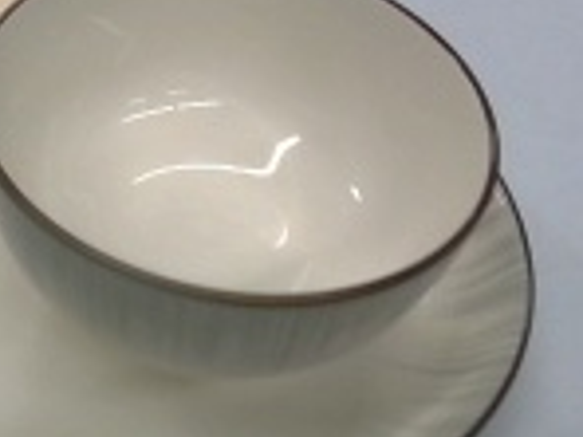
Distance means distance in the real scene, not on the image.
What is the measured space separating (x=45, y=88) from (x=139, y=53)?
31 mm

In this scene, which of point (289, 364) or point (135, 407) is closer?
point (289, 364)

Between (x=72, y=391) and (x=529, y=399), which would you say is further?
(x=529, y=399)

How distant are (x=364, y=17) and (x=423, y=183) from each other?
0.047 meters

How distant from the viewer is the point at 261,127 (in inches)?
9.39

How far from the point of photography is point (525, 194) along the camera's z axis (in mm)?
297

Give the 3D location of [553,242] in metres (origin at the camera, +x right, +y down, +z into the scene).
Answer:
(0.079, 0.007, 0.285)

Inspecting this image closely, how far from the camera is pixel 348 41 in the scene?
22.7cm

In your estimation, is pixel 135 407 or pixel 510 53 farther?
pixel 510 53

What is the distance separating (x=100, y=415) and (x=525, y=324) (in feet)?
0.343

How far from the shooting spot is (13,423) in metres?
0.200

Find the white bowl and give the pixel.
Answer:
(238, 143)

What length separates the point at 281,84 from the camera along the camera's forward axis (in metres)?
0.234

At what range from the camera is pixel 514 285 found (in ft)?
0.746

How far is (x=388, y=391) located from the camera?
0.710 ft

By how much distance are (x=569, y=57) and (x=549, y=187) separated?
78 millimetres

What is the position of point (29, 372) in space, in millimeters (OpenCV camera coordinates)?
(-67, 39, 211)

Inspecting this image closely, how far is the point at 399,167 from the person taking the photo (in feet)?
0.722
